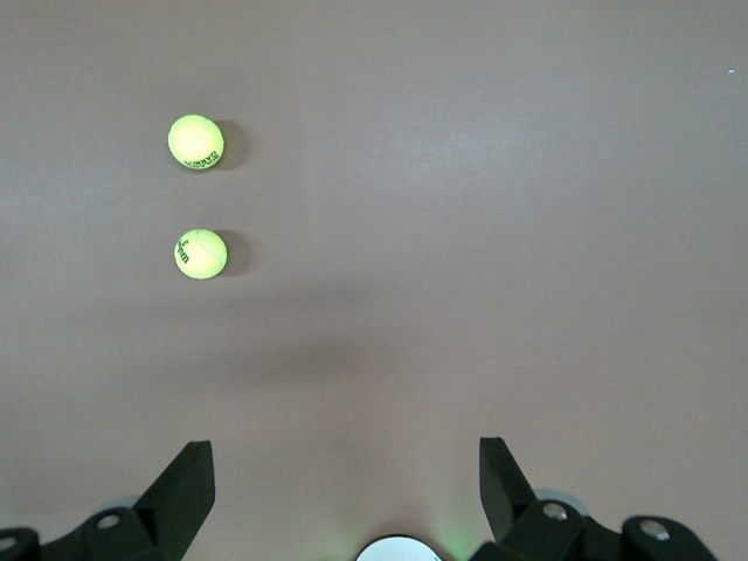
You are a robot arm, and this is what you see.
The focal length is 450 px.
<question>I need the width of the tennis ball near (195, 139). I need it in millimetres.</question>
<answer>67 millimetres</answer>
<question>Can you tell how far the tennis ball near (195, 139) is from the camera? I need it in millimetres.</question>
<answer>567 millimetres</answer>
